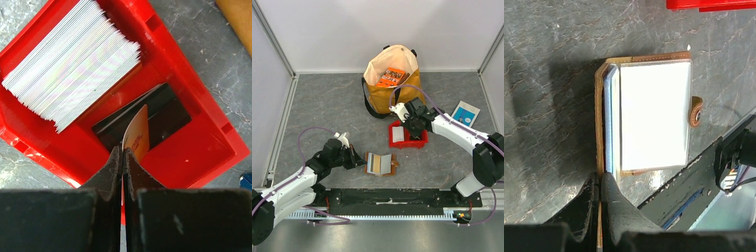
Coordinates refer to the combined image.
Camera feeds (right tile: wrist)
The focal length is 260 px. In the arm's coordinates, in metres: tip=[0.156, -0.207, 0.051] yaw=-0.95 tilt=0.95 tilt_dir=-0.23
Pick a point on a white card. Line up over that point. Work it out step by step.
White card: at (653, 113)
Where the gripper would land: (552, 159)
Gap right in the picture ≈ 0.055 m
Gap up in the picture ≈ 0.030 m
Picture right, in the arm's axes = (cos(yaw), sin(yaw)) = (cos(-0.95), sin(-0.95)) = (0.582, -0.813)
Picture up, in the arm's axes = (-sin(yaw), cos(yaw)) = (0.813, 0.582)
Move = gap right × picture right + gap up × picture up = 0.055 × (0.582, -0.813) + 0.030 × (0.813, 0.582) = (0.056, -0.027) m
Goal = tip + move = (0.156, -0.207) + (0.056, -0.027) = (0.212, -0.234) m
Length of the move = √(0.056² + (-0.027)²) = 0.062 m
Lined up to begin with (within 0.02 m)? 0.062 ≥ 0.02, so no
